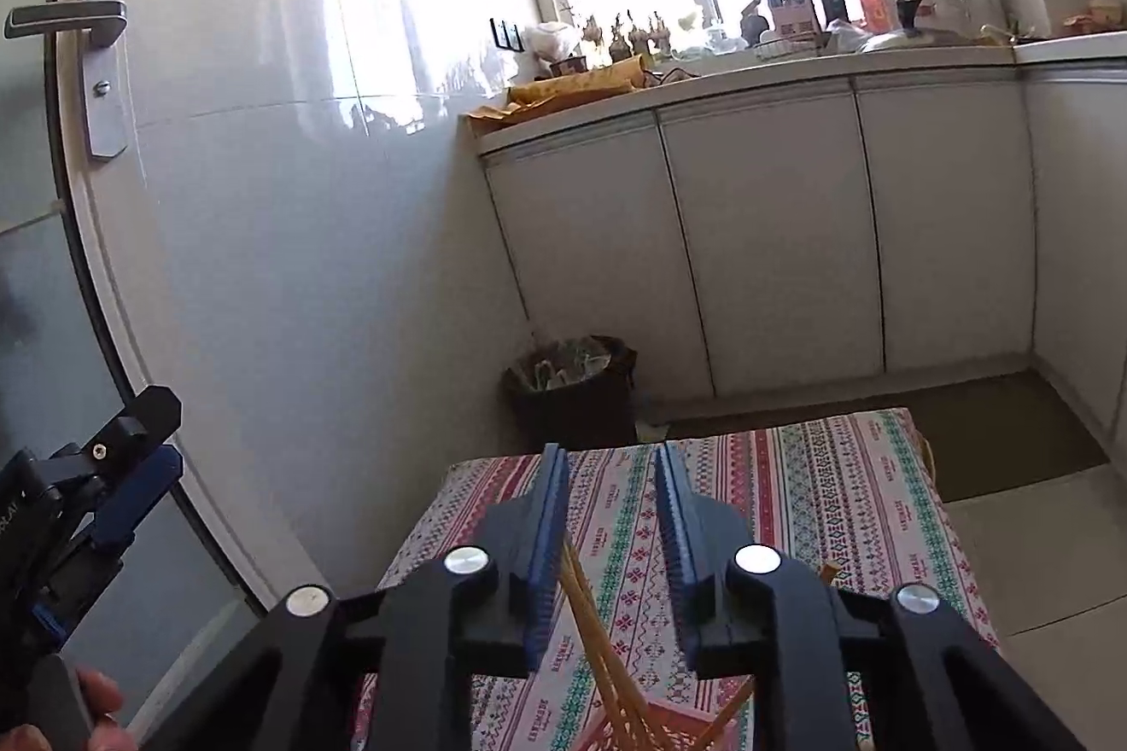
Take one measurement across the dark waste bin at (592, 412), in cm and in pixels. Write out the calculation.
Actual span ≈ 24.4 cm
Opposite edges: (508, 394), (631, 392)
Span in the image = sqrt((631 - 508)^2 + (394 - 392)^2) = 123 px
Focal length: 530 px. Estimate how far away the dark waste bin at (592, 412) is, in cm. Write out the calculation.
Distance = focal length * actual span / span in the image = 530 * 24.4 / 123 = 105.1 cm
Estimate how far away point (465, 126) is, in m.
1.057
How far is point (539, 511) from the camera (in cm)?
9.5
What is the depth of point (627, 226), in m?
1.092
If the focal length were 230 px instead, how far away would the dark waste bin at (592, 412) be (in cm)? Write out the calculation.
Distance = focal length * actual span / span in the image = 230 * 24.4 / 123 = 45.6 cm
